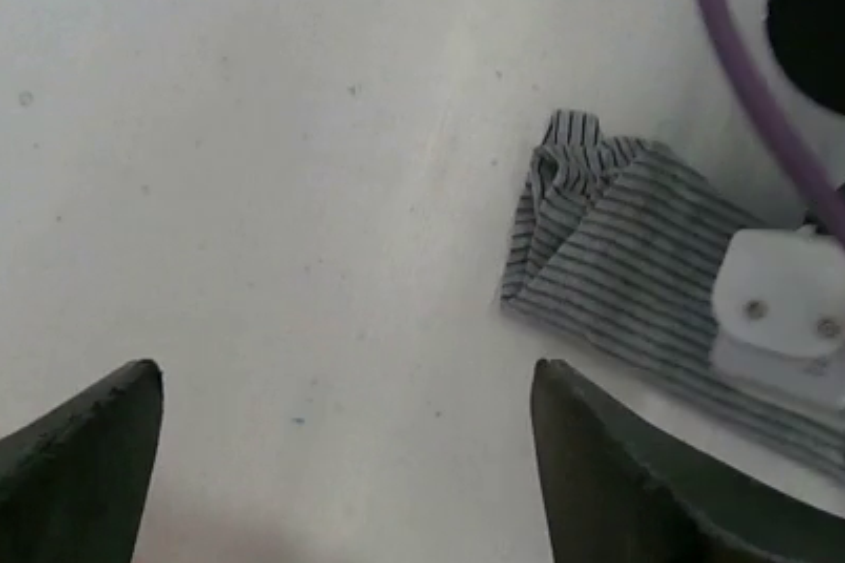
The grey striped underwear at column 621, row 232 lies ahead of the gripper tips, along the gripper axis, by 16.9 centimeters.
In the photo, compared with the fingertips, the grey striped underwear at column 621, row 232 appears higher.
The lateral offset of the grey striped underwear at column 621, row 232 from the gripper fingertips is 11.2 centimeters to the right.
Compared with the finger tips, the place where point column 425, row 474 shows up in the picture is lower.
